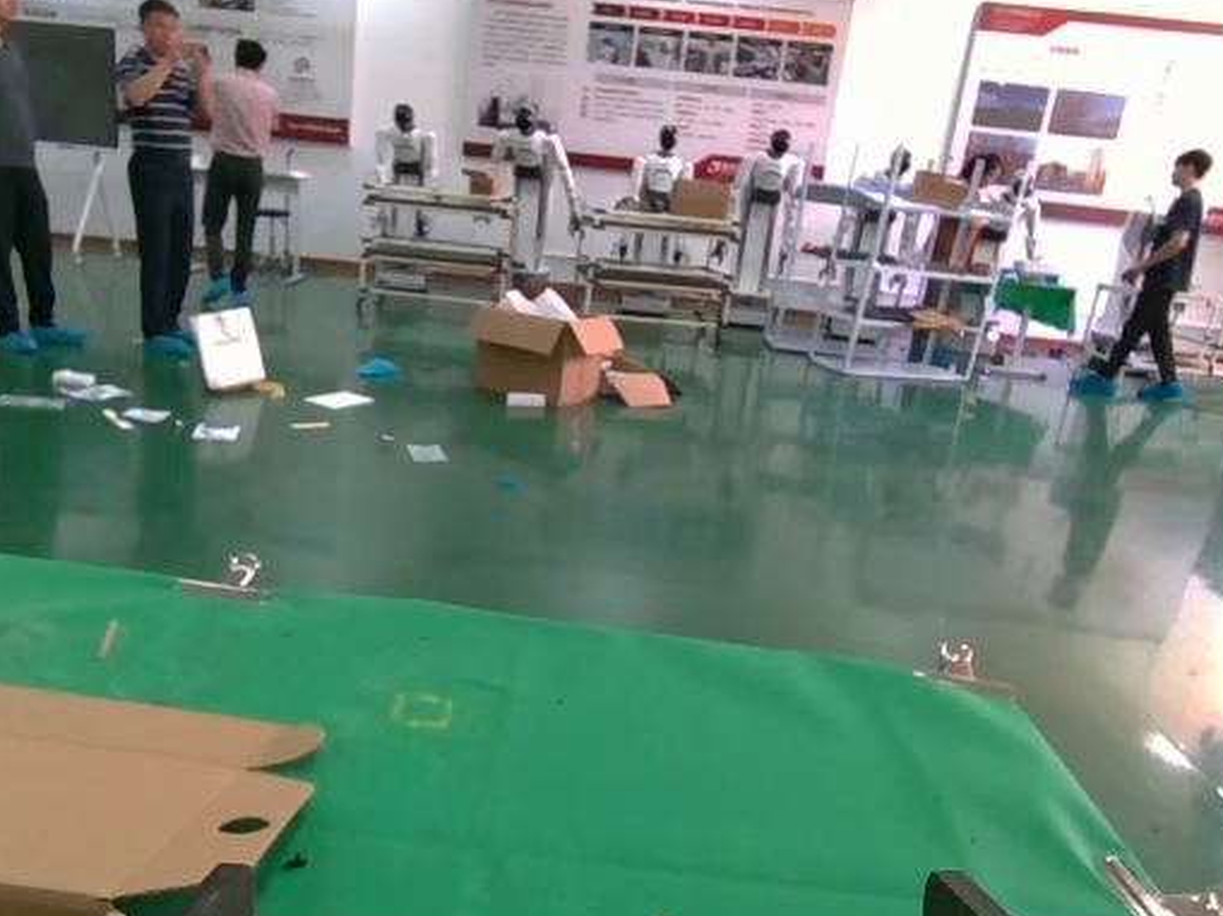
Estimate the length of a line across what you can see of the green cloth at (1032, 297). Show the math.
Actual size ≈ 46.8 cm
Edges: (998, 286), (1076, 312)
Size in the image = sqrt((1076 - 998)^2 + (312 - 286)^2) = 82 px
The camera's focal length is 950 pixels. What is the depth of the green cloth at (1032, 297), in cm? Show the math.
Distance from the camera = focal length * actual size / size in the image = 950 * 46.8 / 82 = 542.2 cm
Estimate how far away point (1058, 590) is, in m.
2.87
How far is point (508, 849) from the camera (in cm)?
51.0
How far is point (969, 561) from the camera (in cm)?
304.4
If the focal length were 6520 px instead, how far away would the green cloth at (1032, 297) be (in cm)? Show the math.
Distance from the camera = focal length * actual size / size in the image = 6520 * 46.8 / 82 = 3721.2 cm
